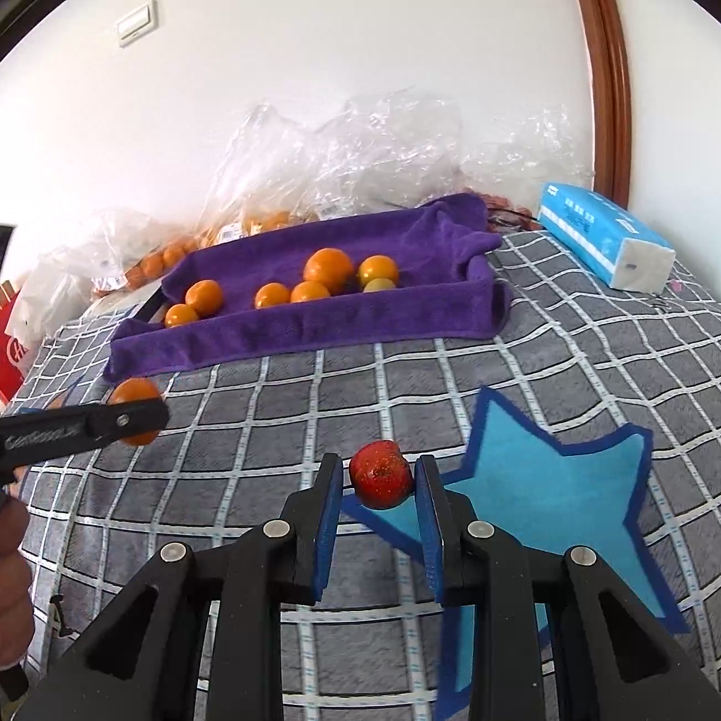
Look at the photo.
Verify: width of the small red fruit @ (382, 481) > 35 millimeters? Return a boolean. false
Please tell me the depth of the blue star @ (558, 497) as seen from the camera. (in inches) About 5.4 inches from the camera.
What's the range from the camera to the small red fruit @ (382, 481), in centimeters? 10.5 centimeters or so.
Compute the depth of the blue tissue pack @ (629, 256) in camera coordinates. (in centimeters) Its depth is about 22.9 centimeters.
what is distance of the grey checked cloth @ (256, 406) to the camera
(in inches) 8.4 inches from the camera.
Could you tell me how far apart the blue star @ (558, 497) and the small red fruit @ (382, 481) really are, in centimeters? Straight line: 9.1 centimeters.
